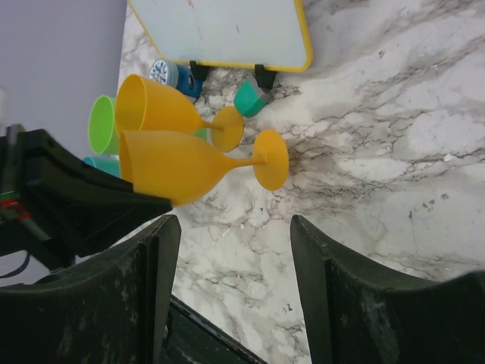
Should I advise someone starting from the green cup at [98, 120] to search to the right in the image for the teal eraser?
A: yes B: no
A
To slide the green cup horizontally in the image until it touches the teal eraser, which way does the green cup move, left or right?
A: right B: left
A
